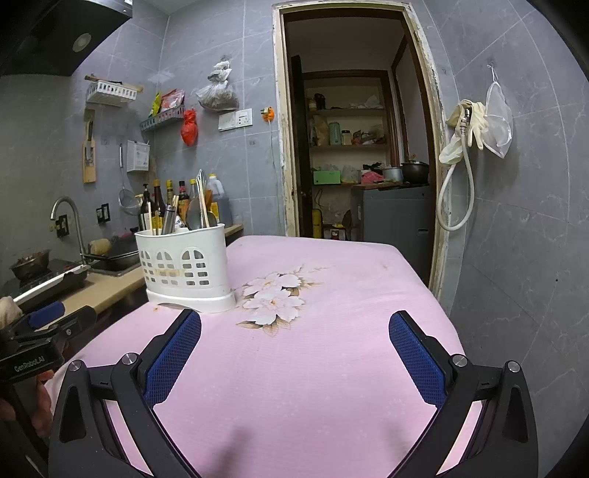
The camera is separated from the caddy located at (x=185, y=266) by 12.4in.
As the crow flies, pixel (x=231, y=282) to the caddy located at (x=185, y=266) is 5.2in.
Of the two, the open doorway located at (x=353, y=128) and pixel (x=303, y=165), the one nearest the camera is pixel (x=303, y=165).
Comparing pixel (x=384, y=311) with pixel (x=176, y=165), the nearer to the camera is pixel (x=384, y=311).
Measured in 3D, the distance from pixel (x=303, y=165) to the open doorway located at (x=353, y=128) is 31.7in.
